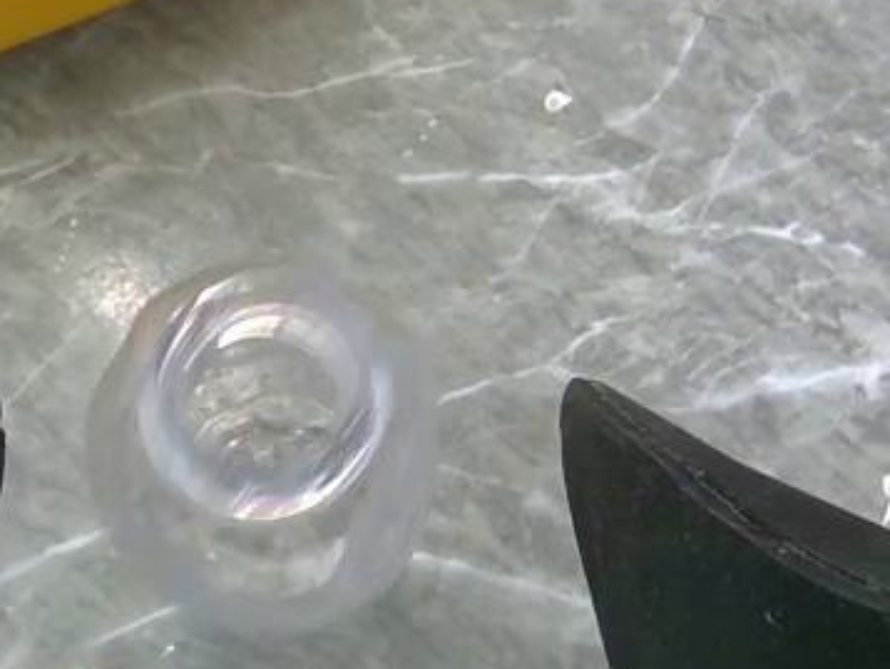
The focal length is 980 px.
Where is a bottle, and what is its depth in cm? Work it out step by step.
Pixel: (262, 414)
Endpoints: (261, 267), (261, 632)
Span in the image = 632 - 267 = 365 px
Physical span: about 11.8 cm
Distance from the camera = focal length * physical span / span in the image = 980 * 11.8 / 365 = 31.7 cm
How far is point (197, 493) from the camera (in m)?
0.312
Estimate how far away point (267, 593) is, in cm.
30.2
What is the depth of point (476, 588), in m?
0.306
